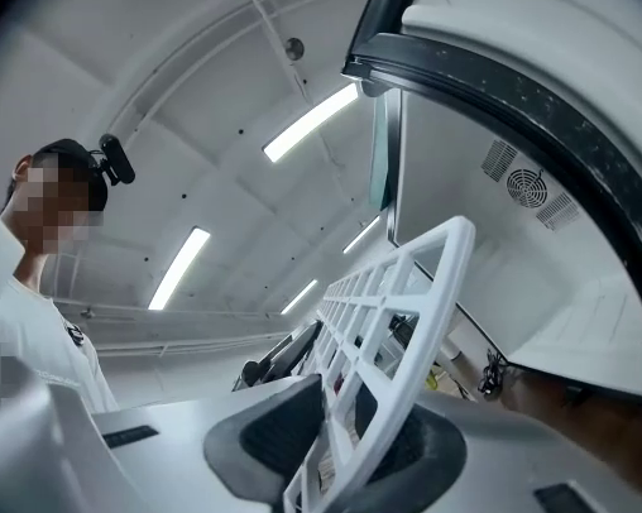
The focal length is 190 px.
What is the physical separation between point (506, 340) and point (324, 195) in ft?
13.05

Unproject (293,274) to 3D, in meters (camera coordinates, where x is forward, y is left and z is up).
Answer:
(5.168, 0.744, -0.491)

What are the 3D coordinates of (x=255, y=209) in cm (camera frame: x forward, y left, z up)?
(317.8, 109.8, 80.9)

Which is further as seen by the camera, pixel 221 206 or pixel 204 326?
pixel 204 326

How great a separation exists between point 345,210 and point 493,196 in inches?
179.65

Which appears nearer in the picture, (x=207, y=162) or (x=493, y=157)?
(x=493, y=157)

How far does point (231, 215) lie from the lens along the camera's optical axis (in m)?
2.95

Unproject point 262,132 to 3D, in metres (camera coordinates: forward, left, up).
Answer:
(2.328, 0.793, 1.658)

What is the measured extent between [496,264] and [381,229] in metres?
5.38

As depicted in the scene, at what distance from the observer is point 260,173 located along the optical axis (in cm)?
277.9

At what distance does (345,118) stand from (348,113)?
0.301 ft

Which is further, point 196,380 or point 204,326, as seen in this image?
point 204,326

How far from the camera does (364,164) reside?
12.872 feet

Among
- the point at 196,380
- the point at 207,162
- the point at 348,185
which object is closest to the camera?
the point at 207,162

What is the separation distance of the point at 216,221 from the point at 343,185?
8.546 feet

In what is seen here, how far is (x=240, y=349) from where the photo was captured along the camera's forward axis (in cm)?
392.5

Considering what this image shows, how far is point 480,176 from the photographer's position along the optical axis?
1.024ft

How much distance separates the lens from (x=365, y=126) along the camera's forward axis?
3.16 m

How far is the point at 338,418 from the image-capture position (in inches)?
3.03

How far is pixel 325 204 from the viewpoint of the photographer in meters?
4.18

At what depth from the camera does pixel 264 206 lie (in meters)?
3.26

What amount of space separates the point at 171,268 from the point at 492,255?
249.9cm

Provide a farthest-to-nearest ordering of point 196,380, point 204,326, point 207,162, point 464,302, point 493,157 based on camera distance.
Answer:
point 204,326
point 196,380
point 207,162
point 464,302
point 493,157
